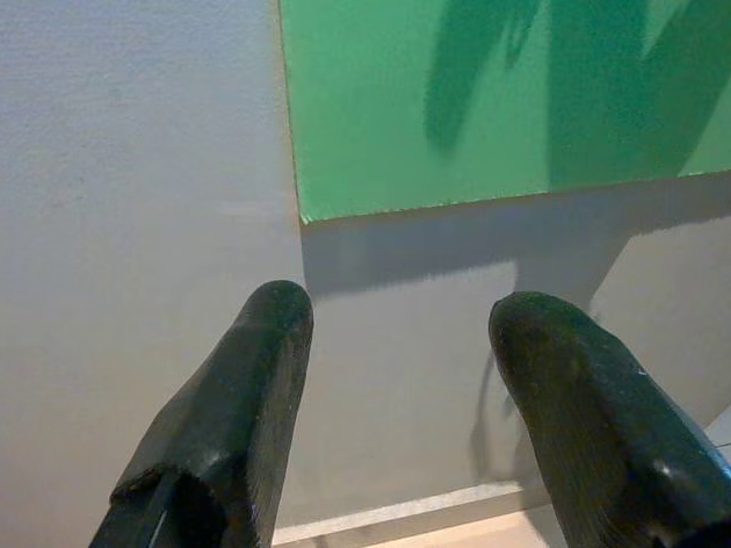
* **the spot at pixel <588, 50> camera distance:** 24.8 cm
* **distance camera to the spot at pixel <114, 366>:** 35.6 cm
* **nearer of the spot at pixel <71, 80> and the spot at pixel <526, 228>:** The spot at pixel <71, 80>
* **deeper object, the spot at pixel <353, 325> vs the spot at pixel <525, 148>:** The spot at pixel <353, 325>
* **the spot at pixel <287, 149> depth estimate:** 26.1 cm
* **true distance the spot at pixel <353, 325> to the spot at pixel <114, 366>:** 18.2 cm
